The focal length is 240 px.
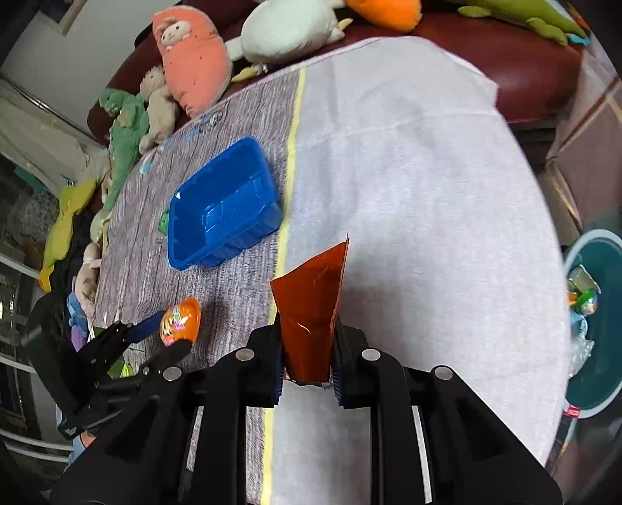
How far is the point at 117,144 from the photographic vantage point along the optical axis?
2.247 ft

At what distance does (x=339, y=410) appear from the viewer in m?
0.159

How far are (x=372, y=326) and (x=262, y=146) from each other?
0.272 meters

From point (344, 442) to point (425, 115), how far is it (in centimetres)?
32.7

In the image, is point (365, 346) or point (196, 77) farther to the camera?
point (196, 77)

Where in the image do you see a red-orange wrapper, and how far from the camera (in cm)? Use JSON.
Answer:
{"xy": [311, 307], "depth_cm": 10.0}

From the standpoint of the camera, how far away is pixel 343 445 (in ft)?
0.476

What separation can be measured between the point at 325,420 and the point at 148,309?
0.316m

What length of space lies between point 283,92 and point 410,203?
0.307 metres

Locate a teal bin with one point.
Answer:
(599, 342)

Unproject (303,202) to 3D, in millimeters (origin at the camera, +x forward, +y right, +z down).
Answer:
(244, -5, -49)

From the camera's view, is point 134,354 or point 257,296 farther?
point 134,354

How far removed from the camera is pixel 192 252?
26.2 centimetres

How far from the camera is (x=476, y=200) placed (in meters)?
0.164

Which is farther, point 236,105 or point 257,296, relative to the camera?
point 236,105

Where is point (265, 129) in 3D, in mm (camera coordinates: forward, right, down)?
(325, -65, -182)

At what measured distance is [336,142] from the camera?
24.9 centimetres

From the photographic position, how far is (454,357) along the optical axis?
0.137m

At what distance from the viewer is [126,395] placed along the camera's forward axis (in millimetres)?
120
